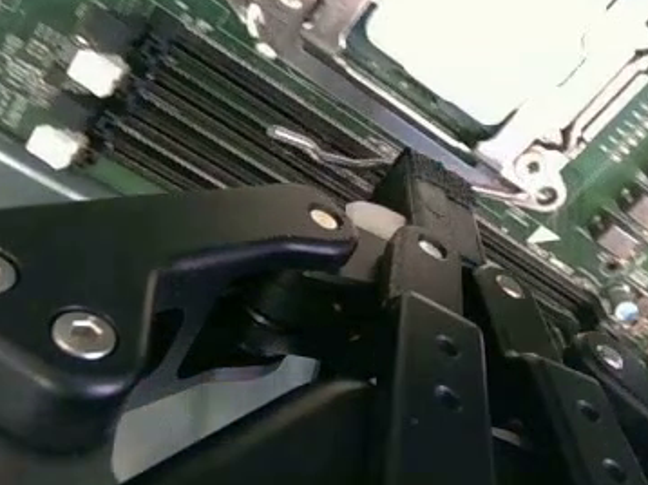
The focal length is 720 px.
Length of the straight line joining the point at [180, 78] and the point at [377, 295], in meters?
Looks like 0.077m.
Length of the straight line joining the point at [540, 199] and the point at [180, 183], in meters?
Looks like 0.092m.
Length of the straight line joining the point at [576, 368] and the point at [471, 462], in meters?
Looks like 0.047m.
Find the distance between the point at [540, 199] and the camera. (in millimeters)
It's 184mm away.
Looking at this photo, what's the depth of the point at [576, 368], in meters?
Around 0.114m.
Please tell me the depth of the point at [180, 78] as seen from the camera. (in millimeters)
Around 161mm.
